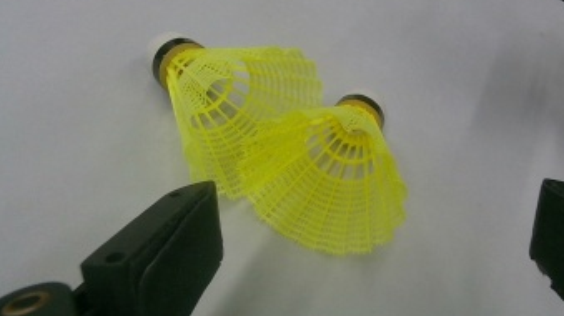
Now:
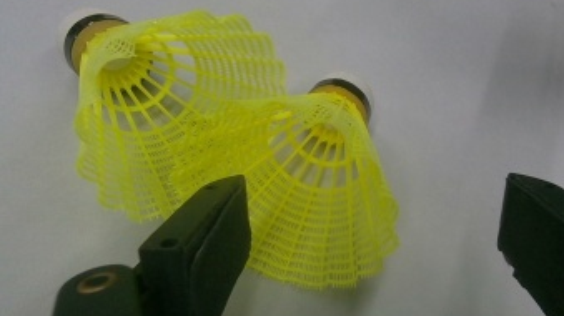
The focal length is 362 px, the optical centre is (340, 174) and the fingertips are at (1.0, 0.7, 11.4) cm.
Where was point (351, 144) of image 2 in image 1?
[368, 146]
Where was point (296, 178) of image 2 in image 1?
[324, 171]
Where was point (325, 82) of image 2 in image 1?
[349, 96]
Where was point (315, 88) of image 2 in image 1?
[341, 101]
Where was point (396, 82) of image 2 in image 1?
[404, 96]
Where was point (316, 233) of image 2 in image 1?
[340, 214]
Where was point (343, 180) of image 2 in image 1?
[361, 174]
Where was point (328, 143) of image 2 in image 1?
[349, 145]
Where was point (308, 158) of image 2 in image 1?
[333, 156]
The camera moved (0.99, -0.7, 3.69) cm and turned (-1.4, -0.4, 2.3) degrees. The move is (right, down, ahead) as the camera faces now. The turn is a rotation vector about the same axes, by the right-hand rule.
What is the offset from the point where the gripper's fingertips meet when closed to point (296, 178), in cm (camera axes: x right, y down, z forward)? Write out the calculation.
Same point in image 1: (324, 171)
Lens distortion: small
With the camera's turn undone = (324, 171) rotated by (1.4, 0.4, -2.3) degrees = (326, 163)
Parallax in x = 326 - 296 = 30 px
Pixels from centre = 326 - 340 = -14 px
Depth = (focal length * move right - pixels from centre * move ahead) / parallax = (362 * 0.99 - (-14) * 3.69) / 30 = (358.38 - (-51.66)) / 30 = 410.04 / 30 = 13.7 cm
Right of the camera = (x - centre x) * depth / focal length = (296 - 340) * 13.7 / 362 = -1.7 cm
Down from the camera = (y - centre y) * depth / focal length = (178 - 174) * 13.7 / 362 = 0.2 cm
From the fingertips = (right, down, depth) - fingertips = (-1.7, 0.2, 13.7) - (1.0, 0.7, 11.4) = (-2.7, -0.5, 2.3) cm
Between the fingers? no
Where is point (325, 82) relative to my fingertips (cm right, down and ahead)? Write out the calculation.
Same point in image 1: (349, 96)
Lens distortion: small
With the camera's turn undone = (349, 96) rotated by (1.4, 0.4, -2.3) degrees = (348, 86)
Parallax in x = 348 - 325 = 23 px
Pixels from centre = 348 - 340 = 8 px
Depth = (focal length * move right - pixels from centre * move ahead) / parallax = (362 * 0.99 - 8 * 3.69) / 23 = (358.38 - 29.52) / 23 = 328.86 / 23 = 14.3 cm
Right of the camera = (x - centre x) * depth / focal length = (325 - 340) * 14.3 / 362 = -0.6 cm
Down from the camera = (y - centre y) * depth / focal length = (82 - 174) * 14.3 / 362 = -3.6 cm
From the fingertips = (right, down, depth) - fingertips = (-0.6, -3.6, 14.3) - (1.0, 0.7, 11.4) = (-1.6, -4.3, 2.9) cm
Between the fingers? no
